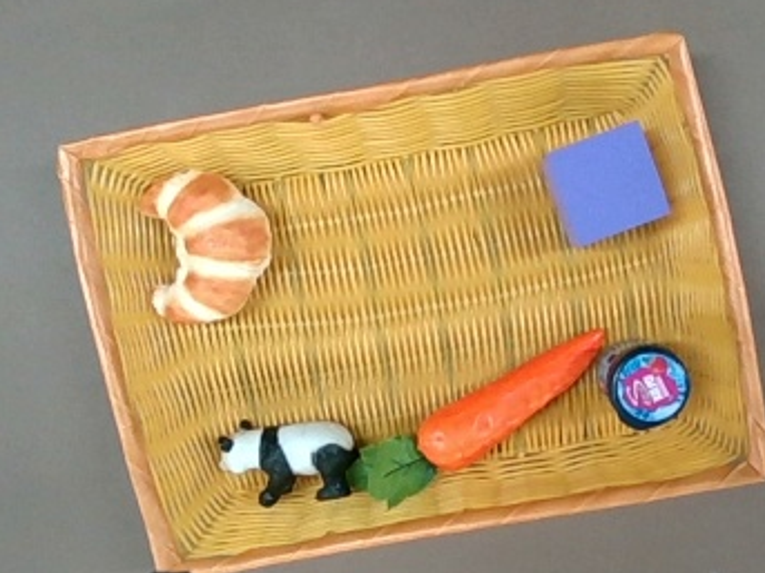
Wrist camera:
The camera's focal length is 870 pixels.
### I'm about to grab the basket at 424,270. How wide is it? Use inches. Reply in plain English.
To fit around the basket at 424,270, the fingers should spread 11.0 inches.

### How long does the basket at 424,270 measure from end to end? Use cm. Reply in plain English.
The estimate for the length of the basket at 424,270 is 39.6 centimeters.

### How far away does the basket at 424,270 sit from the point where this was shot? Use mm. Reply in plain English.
The distance from the camera to the basket at 424,270 is 589 millimeters.

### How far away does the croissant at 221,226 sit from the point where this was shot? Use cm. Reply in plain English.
The camera is separated from the croissant at 221,226 by 54.2 centimeters.

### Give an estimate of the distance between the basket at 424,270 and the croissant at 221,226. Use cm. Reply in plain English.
The straight-line distance between the basket at 424,270 and the croissant at 221,226 is 13.5 centimeters.

